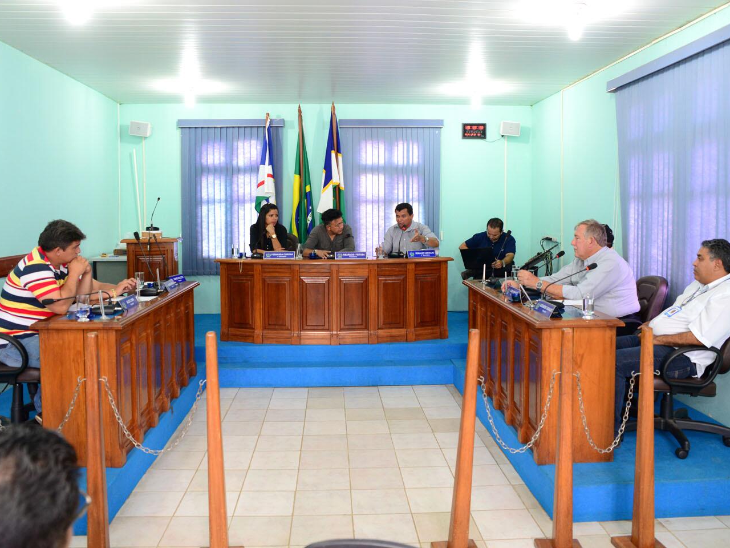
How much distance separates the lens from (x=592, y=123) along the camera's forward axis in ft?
20.6

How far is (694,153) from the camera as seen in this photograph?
447cm

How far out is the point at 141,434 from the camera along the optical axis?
367cm

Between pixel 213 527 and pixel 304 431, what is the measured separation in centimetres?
177

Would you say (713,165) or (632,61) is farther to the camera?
(632,61)

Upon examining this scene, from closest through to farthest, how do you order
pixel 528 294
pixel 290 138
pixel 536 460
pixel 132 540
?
pixel 132 540, pixel 536 460, pixel 528 294, pixel 290 138

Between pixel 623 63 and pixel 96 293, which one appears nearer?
pixel 96 293

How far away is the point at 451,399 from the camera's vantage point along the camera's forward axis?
17.0 feet

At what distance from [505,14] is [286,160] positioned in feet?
13.4

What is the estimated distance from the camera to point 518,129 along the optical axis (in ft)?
26.4

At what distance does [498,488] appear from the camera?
3464 millimetres

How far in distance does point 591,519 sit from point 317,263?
3.44 metres

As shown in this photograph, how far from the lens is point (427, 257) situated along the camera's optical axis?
596 cm

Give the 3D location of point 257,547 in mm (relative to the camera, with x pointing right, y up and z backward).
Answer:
(-505, -1283, -2794)

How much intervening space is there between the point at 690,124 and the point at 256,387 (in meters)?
4.18

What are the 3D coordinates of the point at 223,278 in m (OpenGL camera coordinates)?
(-1.44, -0.04, -6.04)

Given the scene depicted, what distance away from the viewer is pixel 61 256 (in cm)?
353

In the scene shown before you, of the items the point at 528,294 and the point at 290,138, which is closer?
the point at 528,294

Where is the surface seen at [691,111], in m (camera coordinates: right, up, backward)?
(2.44, 1.22, -4.52)

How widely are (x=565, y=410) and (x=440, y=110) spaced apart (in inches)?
239

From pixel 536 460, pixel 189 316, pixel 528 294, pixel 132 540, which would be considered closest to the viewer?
pixel 132 540

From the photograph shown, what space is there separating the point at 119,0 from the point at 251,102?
3716mm

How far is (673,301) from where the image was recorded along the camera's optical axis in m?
4.70
